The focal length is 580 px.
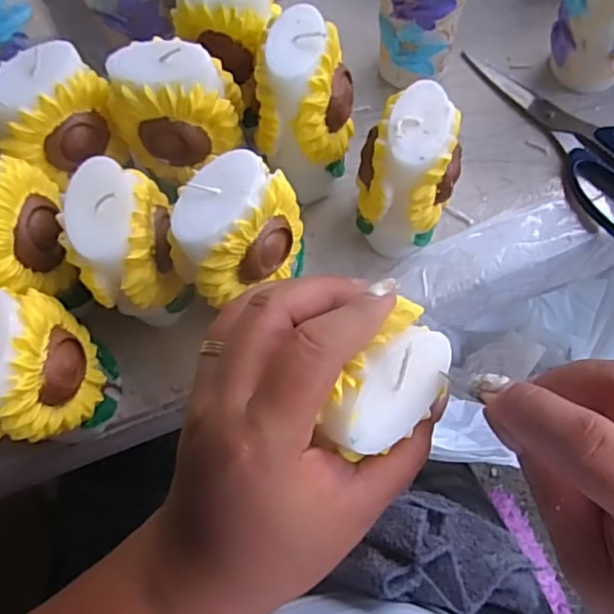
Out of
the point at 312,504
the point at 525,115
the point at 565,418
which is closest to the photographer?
the point at 565,418

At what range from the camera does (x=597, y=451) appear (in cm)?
15.9

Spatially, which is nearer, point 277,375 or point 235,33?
point 277,375

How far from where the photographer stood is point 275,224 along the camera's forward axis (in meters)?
0.284

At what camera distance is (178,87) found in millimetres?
296

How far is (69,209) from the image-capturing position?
0.271m

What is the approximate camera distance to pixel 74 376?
0.941 ft

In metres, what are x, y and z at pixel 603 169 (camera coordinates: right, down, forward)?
(0.191, -0.088, 0.355)

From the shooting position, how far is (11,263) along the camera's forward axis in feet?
0.951

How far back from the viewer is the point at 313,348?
0.181 meters

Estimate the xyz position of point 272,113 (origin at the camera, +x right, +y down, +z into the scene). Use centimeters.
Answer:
(-1.8, -10.3, 30.9)

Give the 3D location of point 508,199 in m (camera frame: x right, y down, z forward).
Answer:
(0.131, -0.070, 0.364)

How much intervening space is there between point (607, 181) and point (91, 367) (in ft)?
1.066

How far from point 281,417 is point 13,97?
0.755 feet

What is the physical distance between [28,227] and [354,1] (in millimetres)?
301

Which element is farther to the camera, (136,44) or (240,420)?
(136,44)

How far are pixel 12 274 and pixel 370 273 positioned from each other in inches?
7.52

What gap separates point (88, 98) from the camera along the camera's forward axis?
0.317 m

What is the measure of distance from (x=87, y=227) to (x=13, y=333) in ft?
0.180

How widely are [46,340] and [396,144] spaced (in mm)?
186

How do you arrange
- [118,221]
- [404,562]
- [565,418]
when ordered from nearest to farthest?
[565,418] → [118,221] → [404,562]

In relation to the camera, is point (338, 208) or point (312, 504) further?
point (338, 208)

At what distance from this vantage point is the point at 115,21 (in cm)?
39.7
